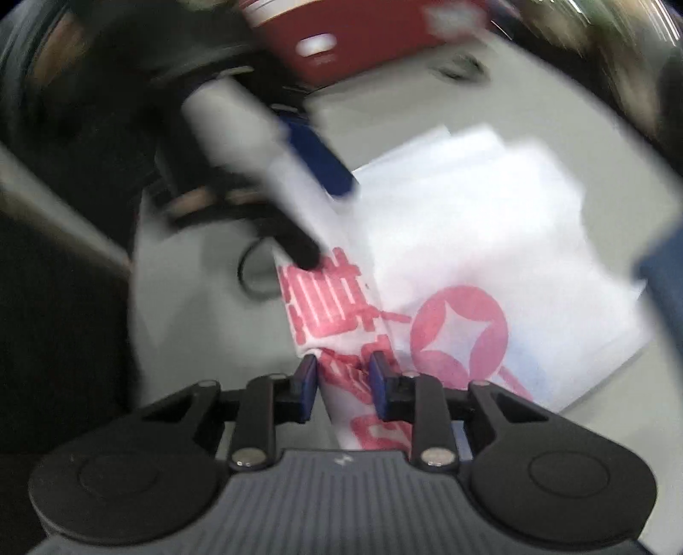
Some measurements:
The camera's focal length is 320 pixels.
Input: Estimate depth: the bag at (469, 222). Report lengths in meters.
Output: 0.192 m, roughly.
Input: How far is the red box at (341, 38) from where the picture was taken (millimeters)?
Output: I'd say 256 mm.
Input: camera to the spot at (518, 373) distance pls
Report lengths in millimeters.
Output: It's about 148 mm away.
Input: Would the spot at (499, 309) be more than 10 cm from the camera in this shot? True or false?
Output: True.
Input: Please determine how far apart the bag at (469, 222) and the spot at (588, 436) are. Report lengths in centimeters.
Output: About 16.2 cm, straight-line.
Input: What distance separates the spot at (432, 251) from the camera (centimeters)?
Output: Close to 19.1 cm.
